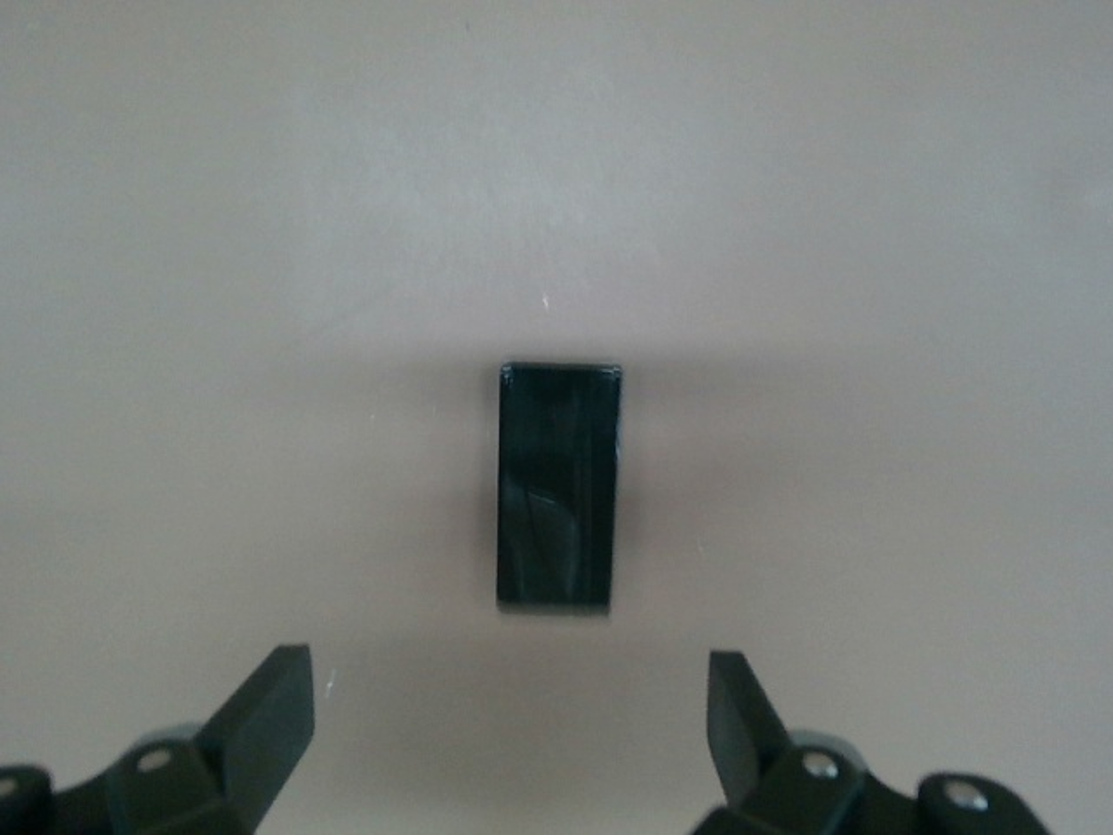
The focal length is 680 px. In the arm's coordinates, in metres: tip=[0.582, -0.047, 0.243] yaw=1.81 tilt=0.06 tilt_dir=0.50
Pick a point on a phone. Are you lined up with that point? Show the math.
Phone: at (557, 486)
Spot straight below the gripper: (531, 452)
Gap right in the image ≈ 0.014 m
Gap up in the image ≈ -0.021 m
Image right, in the arm's axes = (cos(yaw), sin(yaw)) = (cos(1.81), sin(1.81)) = (-0.237, 0.972)
Image up, in the arm's axes = (-sin(yaw), cos(yaw)) = (-0.972, -0.237)
Move = gap right × image right + gap up × image up = 0.014 × (-0.237, 0.972) + (-0.021) × (-0.972, -0.237) = (0.017, 0.019) m
New position = tip + move = (0.582, -0.047) + (0.017, 0.019) = (0.599, -0.028) m
Distance to move = √(0.017² + 0.019²) = 0.025 m
Lined up (within 0.02 m)? 0.025 ≥ 0.02, so no
